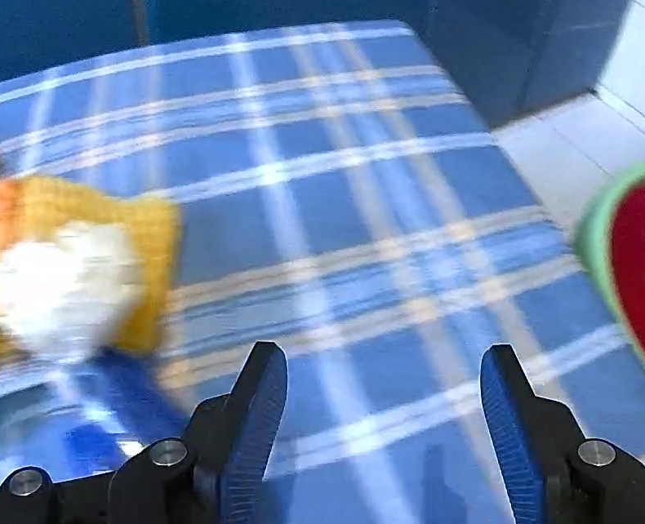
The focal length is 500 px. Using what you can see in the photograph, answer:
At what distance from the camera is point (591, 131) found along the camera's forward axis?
1.218 metres

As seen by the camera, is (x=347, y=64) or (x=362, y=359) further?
(x=347, y=64)

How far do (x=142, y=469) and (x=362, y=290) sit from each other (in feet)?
0.559

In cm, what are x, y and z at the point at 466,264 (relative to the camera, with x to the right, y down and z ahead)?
(7.3, 0.1, 24.9)

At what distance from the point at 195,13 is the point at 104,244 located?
50.8 cm

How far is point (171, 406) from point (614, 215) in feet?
0.999

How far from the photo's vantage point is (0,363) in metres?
0.205

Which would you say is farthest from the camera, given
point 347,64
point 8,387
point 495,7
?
point 495,7

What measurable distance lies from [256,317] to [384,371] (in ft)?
0.205

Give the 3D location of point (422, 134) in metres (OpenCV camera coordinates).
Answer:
(0.063, -0.081, 0.308)

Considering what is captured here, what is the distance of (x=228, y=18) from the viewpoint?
59.3 centimetres

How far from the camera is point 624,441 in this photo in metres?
0.189

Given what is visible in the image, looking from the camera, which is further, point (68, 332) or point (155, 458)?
point (68, 332)

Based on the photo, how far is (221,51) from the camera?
1.196 feet

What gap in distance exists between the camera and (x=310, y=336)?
0.223 metres

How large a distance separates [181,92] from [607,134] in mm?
1283

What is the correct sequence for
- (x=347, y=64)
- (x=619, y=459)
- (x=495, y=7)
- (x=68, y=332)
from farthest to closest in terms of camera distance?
1. (x=495, y=7)
2. (x=347, y=64)
3. (x=68, y=332)
4. (x=619, y=459)

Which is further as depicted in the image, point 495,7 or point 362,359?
point 495,7

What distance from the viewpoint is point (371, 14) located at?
710 millimetres

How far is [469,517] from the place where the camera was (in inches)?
6.85

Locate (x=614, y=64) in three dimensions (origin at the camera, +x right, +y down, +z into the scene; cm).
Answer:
(85.0, -58.0, 121.9)

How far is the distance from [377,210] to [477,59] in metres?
0.814

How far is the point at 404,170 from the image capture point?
28.6 cm
